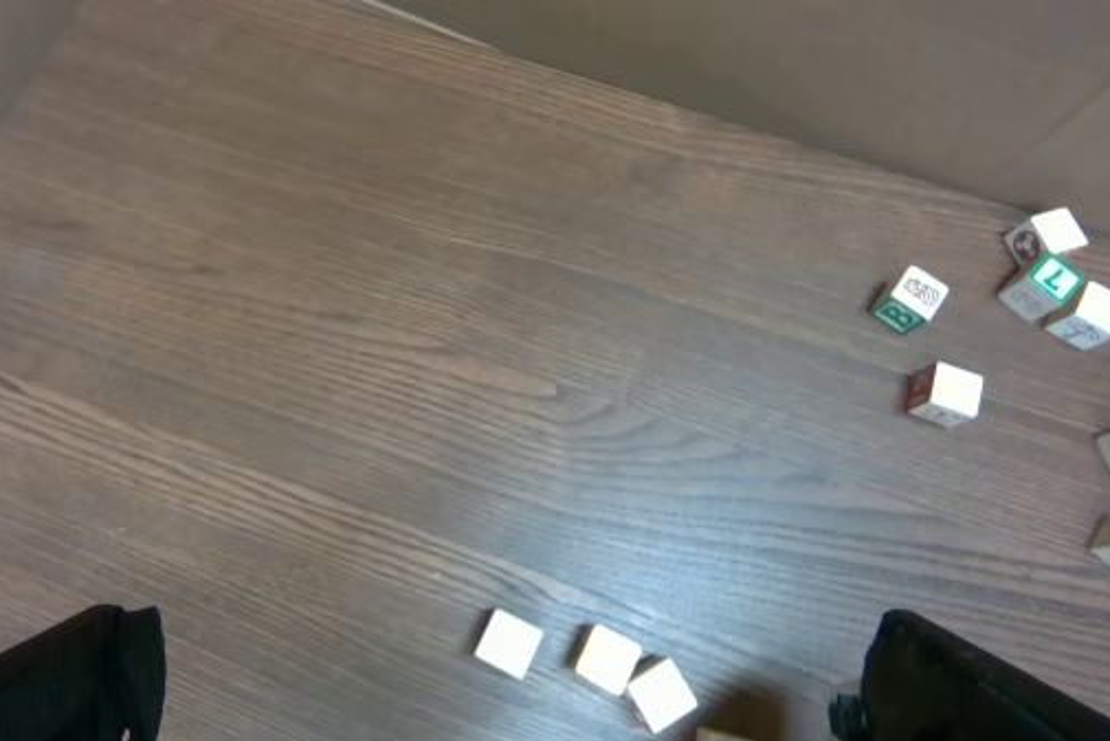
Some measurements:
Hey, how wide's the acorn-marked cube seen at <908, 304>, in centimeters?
4cm
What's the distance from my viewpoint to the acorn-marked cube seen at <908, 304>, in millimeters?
477mm
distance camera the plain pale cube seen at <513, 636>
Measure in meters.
0.41m
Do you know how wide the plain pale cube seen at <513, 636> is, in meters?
0.03m
